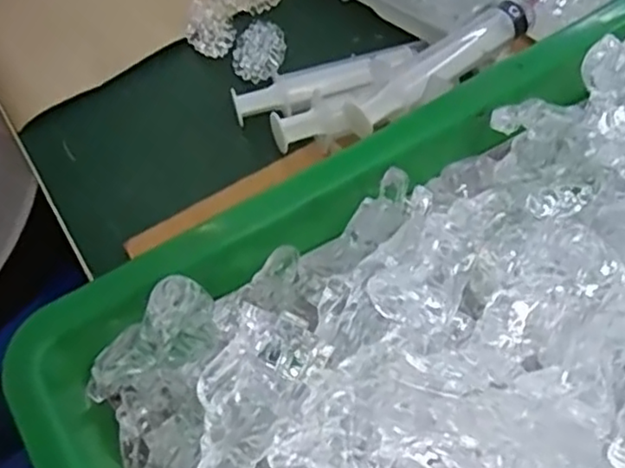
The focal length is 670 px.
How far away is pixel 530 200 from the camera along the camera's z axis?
251 millimetres

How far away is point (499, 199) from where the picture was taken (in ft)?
0.823

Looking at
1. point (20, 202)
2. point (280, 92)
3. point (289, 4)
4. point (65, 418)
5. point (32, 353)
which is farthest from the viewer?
point (20, 202)

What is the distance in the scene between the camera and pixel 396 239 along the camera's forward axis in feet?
0.818

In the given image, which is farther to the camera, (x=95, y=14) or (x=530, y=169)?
(x=95, y=14)

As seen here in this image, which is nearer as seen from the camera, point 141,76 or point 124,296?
point 124,296

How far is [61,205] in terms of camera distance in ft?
1.167

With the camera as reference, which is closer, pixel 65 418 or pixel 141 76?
pixel 65 418

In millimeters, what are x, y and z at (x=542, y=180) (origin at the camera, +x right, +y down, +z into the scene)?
(87, -20, 253)

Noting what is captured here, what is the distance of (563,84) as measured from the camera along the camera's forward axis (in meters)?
0.279

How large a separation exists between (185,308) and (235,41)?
0.632ft

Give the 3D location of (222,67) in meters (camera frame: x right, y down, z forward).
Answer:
(-0.052, -0.095, 0.380)

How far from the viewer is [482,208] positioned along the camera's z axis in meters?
0.248

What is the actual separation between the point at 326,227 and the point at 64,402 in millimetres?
123

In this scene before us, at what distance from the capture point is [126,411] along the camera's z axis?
25.9 centimetres

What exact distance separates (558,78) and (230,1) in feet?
0.647

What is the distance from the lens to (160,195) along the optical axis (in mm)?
369

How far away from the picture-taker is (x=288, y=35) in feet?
1.270

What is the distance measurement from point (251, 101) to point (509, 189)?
15.7cm

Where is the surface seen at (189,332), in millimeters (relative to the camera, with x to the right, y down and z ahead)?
(-46, 37, 247)

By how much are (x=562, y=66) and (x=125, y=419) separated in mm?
226

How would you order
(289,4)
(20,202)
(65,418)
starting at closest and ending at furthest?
(65,418)
(289,4)
(20,202)
